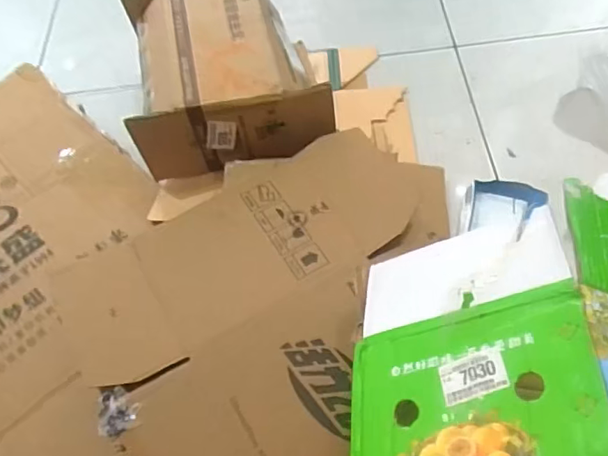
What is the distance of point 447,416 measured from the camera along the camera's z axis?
0.43m

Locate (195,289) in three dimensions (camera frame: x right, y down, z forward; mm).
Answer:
(-130, 77, 695)

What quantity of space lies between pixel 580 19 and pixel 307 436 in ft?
3.16

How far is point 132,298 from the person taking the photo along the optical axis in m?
0.71

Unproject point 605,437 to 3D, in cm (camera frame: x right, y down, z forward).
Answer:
(21.6, 15.0, 35.5)

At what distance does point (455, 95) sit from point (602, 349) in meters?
0.65

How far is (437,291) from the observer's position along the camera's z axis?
21.53 inches

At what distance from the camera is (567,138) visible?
2.758ft

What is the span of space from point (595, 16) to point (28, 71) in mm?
1098

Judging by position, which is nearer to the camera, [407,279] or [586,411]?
[586,411]

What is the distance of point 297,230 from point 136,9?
0.51 metres

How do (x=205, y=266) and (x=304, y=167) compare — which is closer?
(x=205, y=266)

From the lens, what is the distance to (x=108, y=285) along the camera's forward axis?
73.2cm

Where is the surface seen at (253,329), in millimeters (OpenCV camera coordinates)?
(-57, 122, 657)

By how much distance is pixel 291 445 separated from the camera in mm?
596

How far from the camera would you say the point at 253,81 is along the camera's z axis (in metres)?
0.80

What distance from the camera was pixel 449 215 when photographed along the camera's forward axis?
807mm

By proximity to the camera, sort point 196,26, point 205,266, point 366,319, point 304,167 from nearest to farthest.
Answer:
point 366,319, point 205,266, point 304,167, point 196,26

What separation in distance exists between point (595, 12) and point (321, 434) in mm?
987

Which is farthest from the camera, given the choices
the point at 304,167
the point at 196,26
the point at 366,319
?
the point at 196,26

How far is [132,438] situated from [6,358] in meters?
0.26

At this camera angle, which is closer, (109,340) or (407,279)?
(407,279)

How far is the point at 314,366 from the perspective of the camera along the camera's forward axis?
63.1 cm
